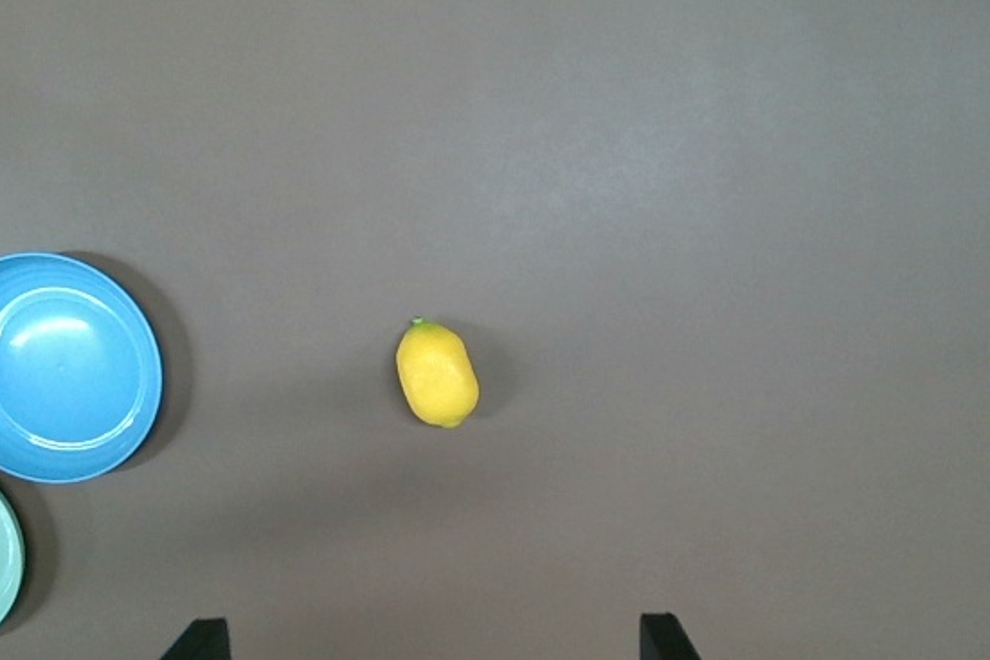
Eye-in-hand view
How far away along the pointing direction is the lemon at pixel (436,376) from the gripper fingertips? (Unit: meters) about 0.383 meters
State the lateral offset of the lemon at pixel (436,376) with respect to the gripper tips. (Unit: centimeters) 2.2 centimeters to the left
